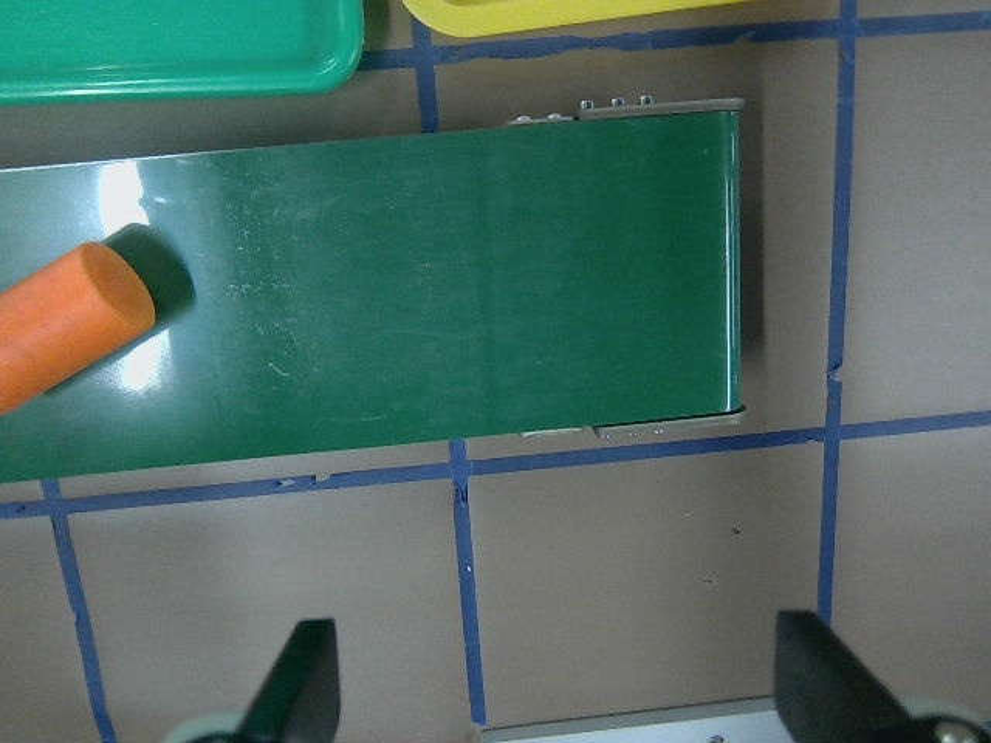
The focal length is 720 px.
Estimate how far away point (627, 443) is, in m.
0.451
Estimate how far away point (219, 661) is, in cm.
46.9
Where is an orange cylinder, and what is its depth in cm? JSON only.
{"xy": [84, 305], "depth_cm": 32.3}
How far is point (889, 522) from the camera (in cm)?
47.8
